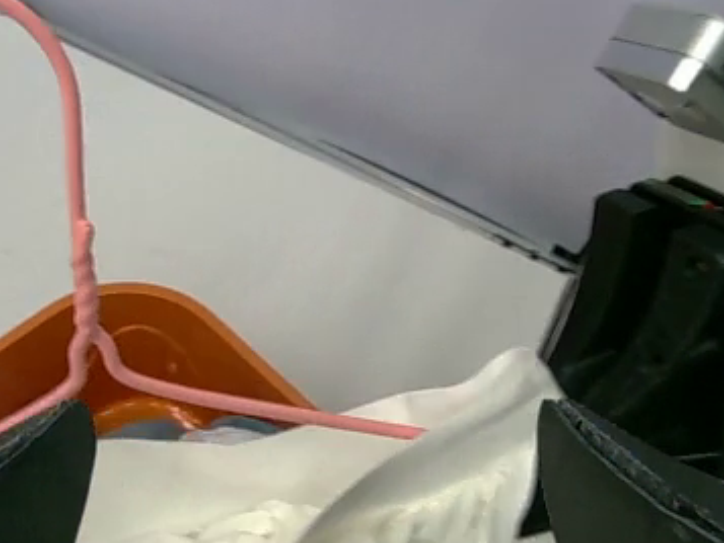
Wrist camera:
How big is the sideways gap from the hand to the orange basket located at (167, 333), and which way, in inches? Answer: left 4.8
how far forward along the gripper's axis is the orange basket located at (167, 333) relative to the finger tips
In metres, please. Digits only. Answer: 0.262
